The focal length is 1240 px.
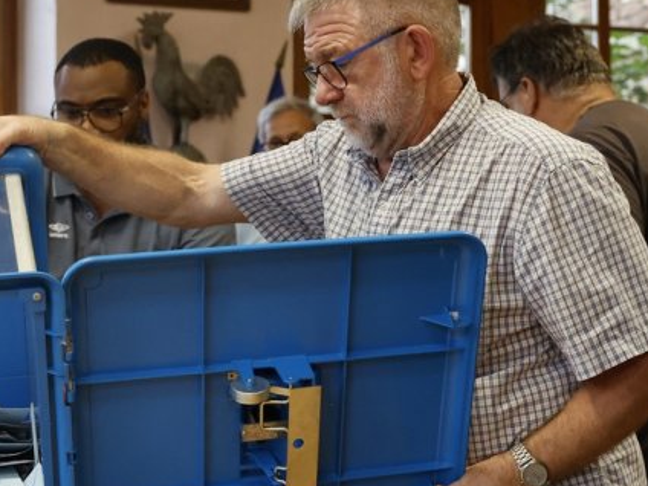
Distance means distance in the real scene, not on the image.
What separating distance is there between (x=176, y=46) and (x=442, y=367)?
9.47 feet

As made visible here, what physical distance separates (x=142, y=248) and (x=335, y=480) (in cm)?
105

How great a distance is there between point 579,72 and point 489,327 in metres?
1.48

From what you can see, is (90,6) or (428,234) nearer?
(428,234)

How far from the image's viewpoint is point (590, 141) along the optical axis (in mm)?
2375

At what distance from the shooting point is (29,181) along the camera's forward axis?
124cm

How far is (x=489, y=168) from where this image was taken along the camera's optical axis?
1.31 m

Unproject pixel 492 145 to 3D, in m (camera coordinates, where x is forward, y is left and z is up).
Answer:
(1.33, -0.17, 0.10)

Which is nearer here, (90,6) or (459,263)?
(459,263)

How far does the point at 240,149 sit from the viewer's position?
405cm

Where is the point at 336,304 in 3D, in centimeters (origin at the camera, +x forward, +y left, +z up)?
(107, -1, -5)

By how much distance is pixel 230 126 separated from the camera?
401 cm

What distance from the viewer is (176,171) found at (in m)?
1.63

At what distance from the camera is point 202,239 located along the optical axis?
2.12 m

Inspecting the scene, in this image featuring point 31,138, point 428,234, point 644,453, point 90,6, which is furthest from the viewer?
point 90,6

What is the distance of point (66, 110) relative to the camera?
7.05ft

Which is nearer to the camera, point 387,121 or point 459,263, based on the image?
point 459,263

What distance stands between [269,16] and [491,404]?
2.98m

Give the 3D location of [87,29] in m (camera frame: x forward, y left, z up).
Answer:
(3.76, 0.73, 0.66)

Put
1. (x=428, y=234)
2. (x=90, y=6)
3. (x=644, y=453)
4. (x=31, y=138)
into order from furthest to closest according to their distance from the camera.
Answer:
(x=90, y=6) → (x=644, y=453) → (x=31, y=138) → (x=428, y=234)

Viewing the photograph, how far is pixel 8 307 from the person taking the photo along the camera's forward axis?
117cm

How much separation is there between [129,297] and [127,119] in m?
1.24

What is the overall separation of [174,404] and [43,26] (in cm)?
300
